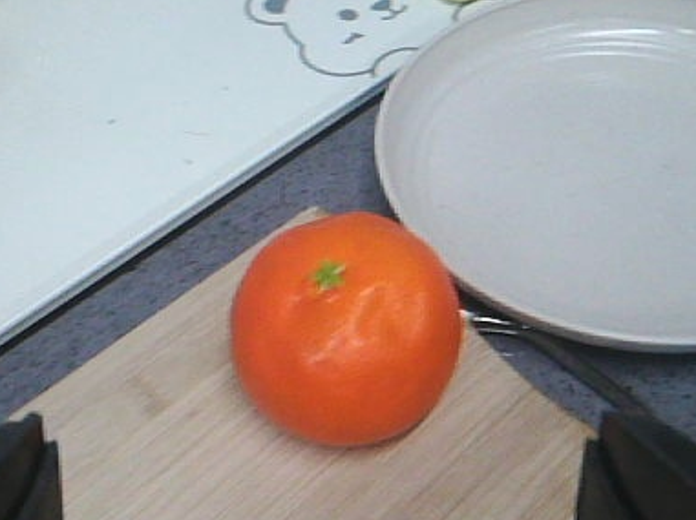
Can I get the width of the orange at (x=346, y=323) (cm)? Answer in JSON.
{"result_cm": 6.7}
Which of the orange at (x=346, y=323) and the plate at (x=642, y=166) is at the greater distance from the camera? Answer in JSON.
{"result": "plate"}
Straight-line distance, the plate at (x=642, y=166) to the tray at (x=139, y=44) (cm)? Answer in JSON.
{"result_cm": 24.4}
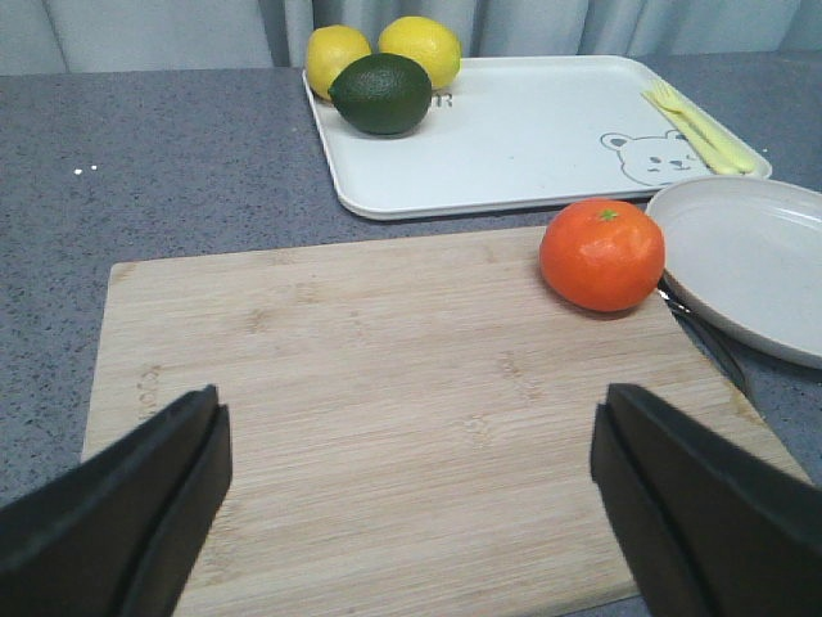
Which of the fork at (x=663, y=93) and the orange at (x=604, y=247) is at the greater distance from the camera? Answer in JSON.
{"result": "fork"}
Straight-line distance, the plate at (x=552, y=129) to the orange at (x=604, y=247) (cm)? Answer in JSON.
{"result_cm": 26.9}
